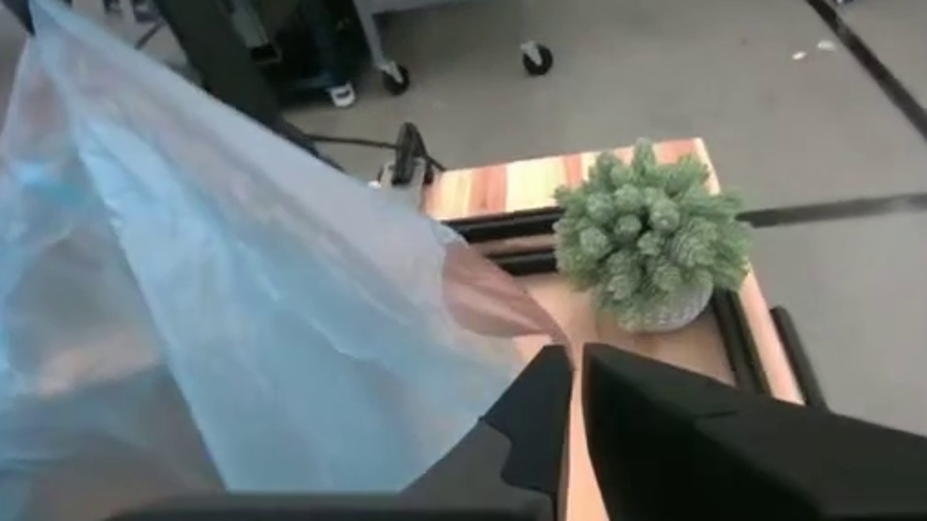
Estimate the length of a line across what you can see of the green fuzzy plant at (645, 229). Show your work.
True size ~ 14.2 cm
Endpoints: (557, 265), (734, 194)
Apparent size = sqrt((734 - 557)**2 + (265 - 194)**2) = 191 px
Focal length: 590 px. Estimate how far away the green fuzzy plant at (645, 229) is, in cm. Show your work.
Distance from the camera = focal length * true size / apparent size = 590 * 14.2 / 191 = 43.9 cm
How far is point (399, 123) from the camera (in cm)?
230.2
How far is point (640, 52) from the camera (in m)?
2.38
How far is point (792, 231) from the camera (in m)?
1.59
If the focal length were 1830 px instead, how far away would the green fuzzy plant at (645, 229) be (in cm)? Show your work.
Distance from the camera = focal length * true size / apparent size = 1830 * 14.2 / 191 = 136.1 cm
